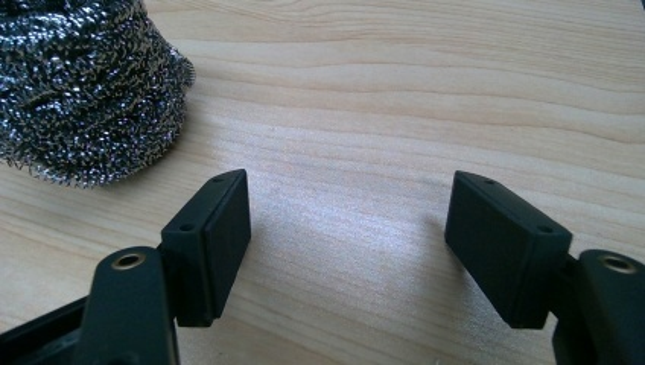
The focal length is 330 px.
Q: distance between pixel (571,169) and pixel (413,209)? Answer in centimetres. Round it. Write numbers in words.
six centimetres

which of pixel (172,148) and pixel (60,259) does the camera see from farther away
pixel (172,148)

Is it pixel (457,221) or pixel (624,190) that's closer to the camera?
pixel (457,221)

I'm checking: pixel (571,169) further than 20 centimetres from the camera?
no

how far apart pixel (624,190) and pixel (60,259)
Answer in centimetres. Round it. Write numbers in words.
nineteen centimetres

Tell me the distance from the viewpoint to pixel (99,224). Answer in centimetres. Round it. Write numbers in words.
eleven centimetres

